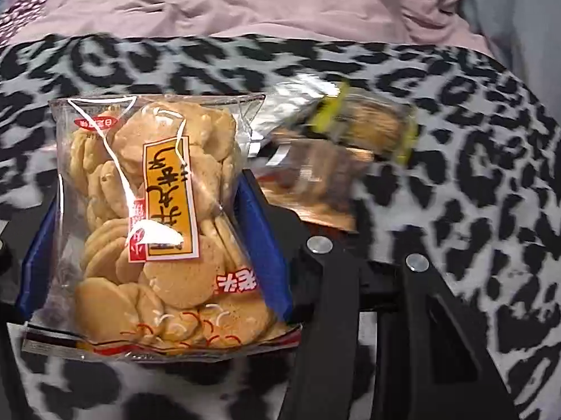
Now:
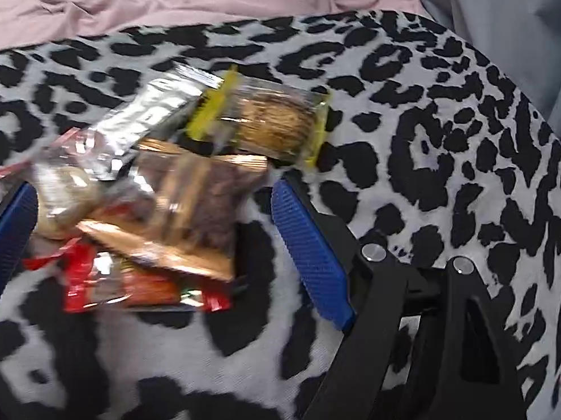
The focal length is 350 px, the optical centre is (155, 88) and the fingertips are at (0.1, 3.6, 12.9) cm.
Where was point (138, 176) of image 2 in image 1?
[285, 152]
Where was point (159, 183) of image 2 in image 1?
[303, 159]
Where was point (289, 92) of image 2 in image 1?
[389, 103]
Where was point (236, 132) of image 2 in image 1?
[349, 130]
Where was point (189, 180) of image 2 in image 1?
[324, 159]
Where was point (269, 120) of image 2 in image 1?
[376, 122]
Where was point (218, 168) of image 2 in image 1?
[341, 154]
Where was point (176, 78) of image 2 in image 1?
[299, 82]
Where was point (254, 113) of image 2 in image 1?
[364, 116]
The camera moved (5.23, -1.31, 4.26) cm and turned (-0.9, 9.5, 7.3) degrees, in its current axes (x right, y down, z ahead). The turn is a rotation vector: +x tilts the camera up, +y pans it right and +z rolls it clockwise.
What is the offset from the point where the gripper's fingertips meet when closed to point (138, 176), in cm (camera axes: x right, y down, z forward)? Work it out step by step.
Same point in image 1: (285, 152)
Lens distortion: too large to triangulate
Depth ≈ 14.7 cm
Right of the camera = (x - centre x) · depth / focal length = (138 - 155) · 14.7 / 350 = -0.7 cm
Down from the camera = (y - centre y) · depth / focal length = (176 - 88) · 14.7 / 350 = 3.7 cm
Offset = (right, down, depth) - fingertips = (-0.7, 3.7, 14.7) - (0.1, 3.6, 12.9) = (-0.8, 0.1, 1.8) cm
Between the fingers? no
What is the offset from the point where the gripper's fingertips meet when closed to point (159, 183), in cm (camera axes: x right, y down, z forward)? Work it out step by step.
Same point in image 1: (303, 159)
Lens distortion: too large to triangulate
Depth ≈ 14.1 cm
Right of the camera = (x - centre x) · depth / focal length = (159 - 155) · 14.1 / 350 = 0.2 cm
Down from the camera = (y - centre y) · depth / focal length = (183 - 88) · 14.1 / 350 = 3.8 cm
Offset = (right, down, depth) - fingertips = (0.2, 3.8, 14.1) - (0.1, 3.6, 12.9) = (0.1, 0.2, 1.2) cm
Between the fingers? maybe
